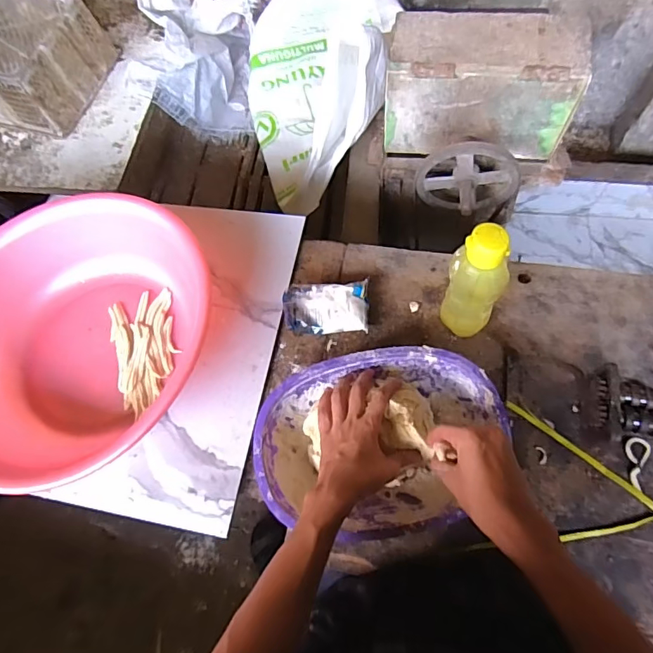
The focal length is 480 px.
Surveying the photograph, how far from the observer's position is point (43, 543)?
4.695ft

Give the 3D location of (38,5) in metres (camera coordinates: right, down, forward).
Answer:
(-0.751, -0.840, 1.225)

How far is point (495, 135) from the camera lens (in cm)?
96.0

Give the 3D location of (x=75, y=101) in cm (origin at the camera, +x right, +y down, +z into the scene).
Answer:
(-66.9, -60.2, 126.0)

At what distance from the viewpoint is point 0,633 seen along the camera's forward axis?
4.538ft

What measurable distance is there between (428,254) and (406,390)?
255mm

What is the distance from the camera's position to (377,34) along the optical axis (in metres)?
0.95

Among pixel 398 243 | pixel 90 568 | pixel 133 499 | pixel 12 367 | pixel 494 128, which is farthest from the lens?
pixel 90 568

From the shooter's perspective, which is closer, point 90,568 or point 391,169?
point 391,169

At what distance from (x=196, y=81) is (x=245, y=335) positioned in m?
0.96

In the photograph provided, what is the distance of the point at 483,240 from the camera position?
51.2cm

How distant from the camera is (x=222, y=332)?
28.75 inches

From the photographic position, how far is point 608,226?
1668 mm

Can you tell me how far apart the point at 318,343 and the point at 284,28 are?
972 millimetres

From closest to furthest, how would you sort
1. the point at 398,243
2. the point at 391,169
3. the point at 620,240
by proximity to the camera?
the point at 391,169
the point at 398,243
the point at 620,240

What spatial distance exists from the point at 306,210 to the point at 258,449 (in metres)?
0.67

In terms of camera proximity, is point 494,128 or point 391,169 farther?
point 391,169

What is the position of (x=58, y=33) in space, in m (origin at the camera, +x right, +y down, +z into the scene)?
(-0.672, -0.734, 1.178)

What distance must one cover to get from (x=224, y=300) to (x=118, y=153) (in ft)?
2.29

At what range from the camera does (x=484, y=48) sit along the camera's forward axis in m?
0.82

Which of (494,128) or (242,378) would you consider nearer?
(242,378)

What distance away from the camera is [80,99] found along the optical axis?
1.27 metres

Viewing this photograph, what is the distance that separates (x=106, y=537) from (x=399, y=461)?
1188 millimetres
